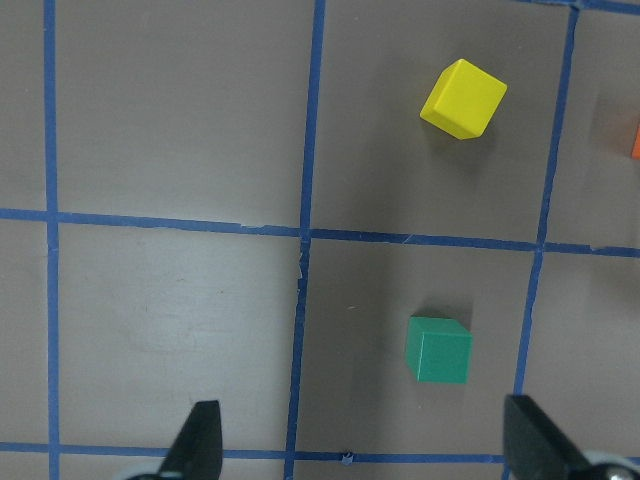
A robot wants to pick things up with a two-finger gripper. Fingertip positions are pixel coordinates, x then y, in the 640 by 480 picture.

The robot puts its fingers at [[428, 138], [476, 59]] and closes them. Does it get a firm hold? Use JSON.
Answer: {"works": true}

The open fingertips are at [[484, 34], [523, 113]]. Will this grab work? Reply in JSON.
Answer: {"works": false, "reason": "slips"}

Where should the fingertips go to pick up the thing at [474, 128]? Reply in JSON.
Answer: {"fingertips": [[427, 69], [488, 132]]}

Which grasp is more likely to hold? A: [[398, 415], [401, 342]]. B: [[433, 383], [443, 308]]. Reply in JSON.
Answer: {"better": "B", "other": "slips"}

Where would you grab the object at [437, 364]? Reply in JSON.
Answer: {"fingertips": [[395, 346], [473, 345]]}

